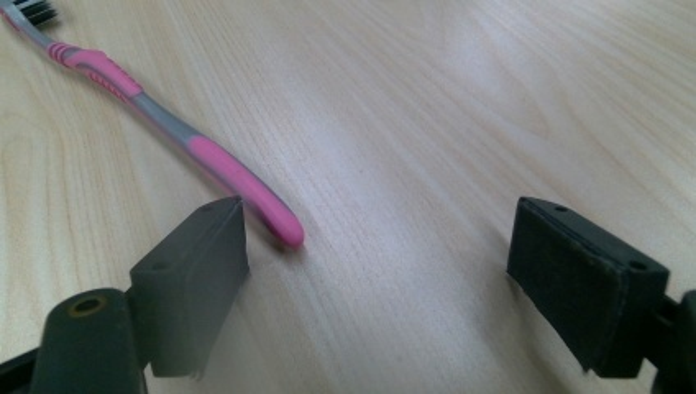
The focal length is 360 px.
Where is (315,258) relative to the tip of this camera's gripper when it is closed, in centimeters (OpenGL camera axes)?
(-1.8, -1.2, 0.6)

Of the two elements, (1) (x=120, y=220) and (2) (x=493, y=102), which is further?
(2) (x=493, y=102)

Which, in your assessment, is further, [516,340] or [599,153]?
[599,153]

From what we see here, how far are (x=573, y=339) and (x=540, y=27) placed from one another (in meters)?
0.141

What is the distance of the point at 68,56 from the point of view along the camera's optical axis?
135 mm

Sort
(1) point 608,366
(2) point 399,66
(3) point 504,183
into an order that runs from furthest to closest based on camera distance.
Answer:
(2) point 399,66
(3) point 504,183
(1) point 608,366

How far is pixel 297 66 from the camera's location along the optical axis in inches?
5.69

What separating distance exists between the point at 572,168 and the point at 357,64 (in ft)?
0.290

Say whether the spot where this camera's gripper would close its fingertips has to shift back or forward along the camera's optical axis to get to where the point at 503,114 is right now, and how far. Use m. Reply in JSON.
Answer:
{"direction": "forward", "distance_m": 0.021}

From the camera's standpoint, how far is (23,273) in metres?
0.103

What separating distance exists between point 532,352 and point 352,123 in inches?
3.56

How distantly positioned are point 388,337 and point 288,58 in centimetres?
11.3

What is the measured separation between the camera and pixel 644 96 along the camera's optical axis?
13.8 centimetres

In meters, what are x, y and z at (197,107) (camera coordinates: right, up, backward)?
(-0.056, 0.033, -0.134)

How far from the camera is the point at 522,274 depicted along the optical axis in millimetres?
85

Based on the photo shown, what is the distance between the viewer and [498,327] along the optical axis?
97 mm

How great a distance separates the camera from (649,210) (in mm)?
114

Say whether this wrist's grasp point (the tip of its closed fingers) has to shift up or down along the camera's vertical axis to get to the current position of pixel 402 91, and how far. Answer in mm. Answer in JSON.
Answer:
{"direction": "up", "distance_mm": 47}

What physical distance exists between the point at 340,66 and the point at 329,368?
0.111m

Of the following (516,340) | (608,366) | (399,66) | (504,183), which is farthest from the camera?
(399,66)

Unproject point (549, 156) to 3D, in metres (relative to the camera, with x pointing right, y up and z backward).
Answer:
(0.070, 0.014, -0.124)

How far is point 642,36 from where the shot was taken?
0.506 ft

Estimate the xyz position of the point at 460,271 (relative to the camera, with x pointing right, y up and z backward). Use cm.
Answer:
(3.3, -2.2, -10.5)

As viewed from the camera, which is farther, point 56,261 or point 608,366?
point 56,261

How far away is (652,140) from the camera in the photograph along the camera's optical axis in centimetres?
12.8

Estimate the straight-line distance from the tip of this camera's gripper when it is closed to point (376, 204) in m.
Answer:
0.005

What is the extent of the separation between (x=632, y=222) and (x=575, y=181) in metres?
0.020
